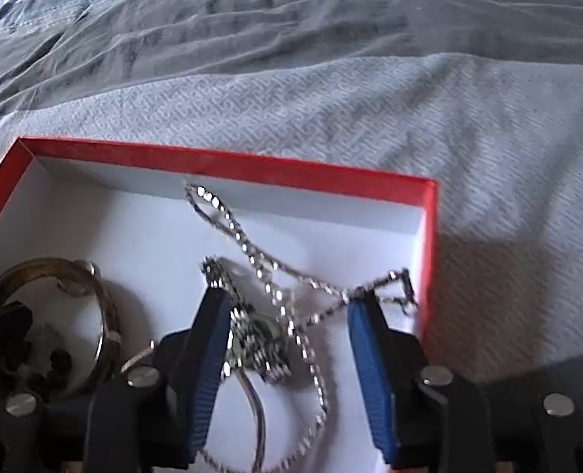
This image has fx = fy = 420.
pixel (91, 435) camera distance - 6.1 cm
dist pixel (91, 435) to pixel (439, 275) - 13.5 cm
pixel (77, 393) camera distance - 14.9 cm
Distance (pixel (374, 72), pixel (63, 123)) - 20.5 cm
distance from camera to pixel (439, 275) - 15.7 cm
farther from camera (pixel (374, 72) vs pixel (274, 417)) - Pixel (374, 72)
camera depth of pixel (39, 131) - 24.6 cm
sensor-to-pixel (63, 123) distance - 24.6 cm
